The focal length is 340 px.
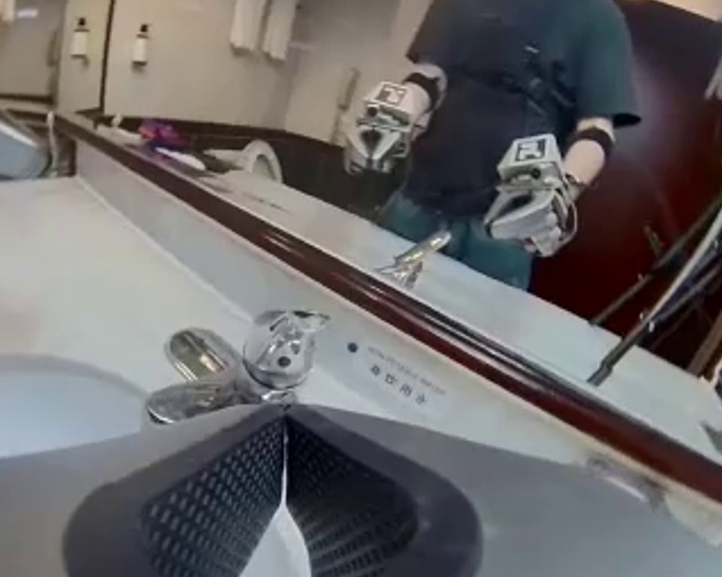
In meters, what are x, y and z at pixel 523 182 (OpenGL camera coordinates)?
(0.248, 0.149, -0.489)

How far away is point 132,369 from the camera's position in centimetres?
28.9

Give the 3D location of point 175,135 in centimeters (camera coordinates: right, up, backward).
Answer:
(-78.4, 64.9, -122.3)

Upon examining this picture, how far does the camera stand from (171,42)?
3.556 feet

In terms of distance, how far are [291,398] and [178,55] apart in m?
1.594

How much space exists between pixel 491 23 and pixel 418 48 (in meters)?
0.195

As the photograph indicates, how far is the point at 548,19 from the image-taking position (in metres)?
0.588

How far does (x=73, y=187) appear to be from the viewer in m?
0.573

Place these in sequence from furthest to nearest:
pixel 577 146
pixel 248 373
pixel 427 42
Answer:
pixel 427 42 → pixel 577 146 → pixel 248 373

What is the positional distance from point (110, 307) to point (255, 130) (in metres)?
1.707

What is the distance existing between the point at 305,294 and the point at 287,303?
30 millimetres

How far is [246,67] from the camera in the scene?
1.463m

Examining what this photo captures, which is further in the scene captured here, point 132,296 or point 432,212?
point 432,212

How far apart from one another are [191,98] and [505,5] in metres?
1.381

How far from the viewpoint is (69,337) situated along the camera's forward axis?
28.1 cm

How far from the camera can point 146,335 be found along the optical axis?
0.332m

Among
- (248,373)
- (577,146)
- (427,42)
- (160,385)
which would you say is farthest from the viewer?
(427,42)

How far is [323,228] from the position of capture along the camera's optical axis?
0.817m

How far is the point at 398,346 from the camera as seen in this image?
32.9 centimetres

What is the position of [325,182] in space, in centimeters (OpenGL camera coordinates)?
(-20.0, 62.9, -197.6)

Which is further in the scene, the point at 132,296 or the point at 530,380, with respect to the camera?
the point at 132,296

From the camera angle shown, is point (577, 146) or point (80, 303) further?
point (577, 146)

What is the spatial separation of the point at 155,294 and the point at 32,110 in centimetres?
83.1
